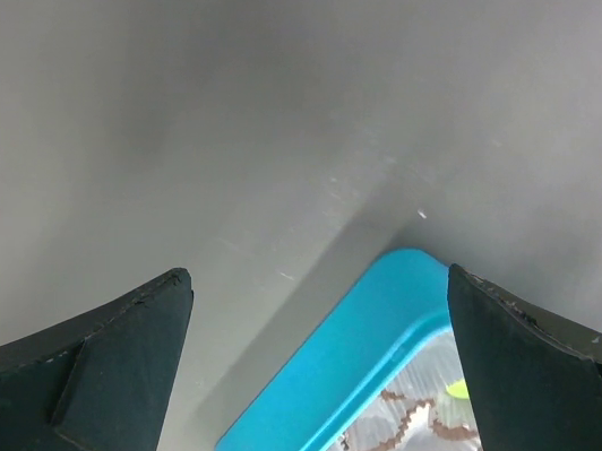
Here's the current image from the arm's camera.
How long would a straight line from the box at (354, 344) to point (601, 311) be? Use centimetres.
Just about 17.7 cm.

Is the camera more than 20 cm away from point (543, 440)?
No.

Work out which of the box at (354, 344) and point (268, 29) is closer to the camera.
Should be point (268, 29).

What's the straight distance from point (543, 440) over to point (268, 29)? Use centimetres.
That's roughly 15.8 cm.

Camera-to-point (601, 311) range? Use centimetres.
Estimated at 27.0 cm.

